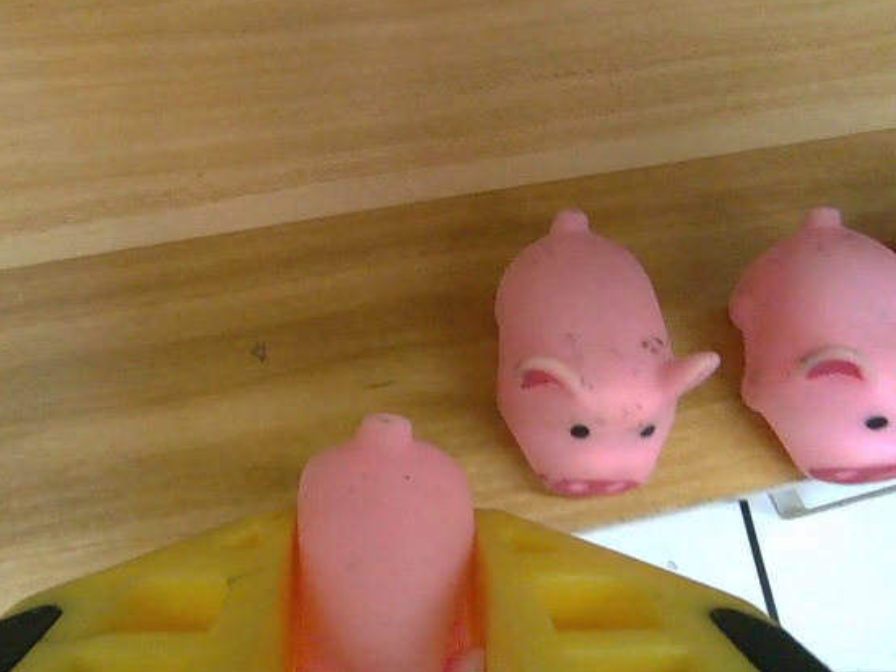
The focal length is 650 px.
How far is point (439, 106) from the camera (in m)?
0.166
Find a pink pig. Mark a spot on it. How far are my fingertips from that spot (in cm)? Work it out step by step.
Where the fingertips would meet: pixel (382, 540), depth: about 9.4 cm
Pink pig: pixel (594, 383), depth: about 10.6 cm
Forward = object depth - fingertip depth = 10.6 - 9.4 = 1.2 cm
Right of the fingertips: about 3.5 cm
Down from the fingertips: about -2.2 cm
Distance = sqrt(forward^2 + right^2 + down^2) = sqrt(1.2^2 + 3.5^2 + (-2.2)^2) = 4.3 cm
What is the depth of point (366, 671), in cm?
7.8
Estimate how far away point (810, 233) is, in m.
0.123
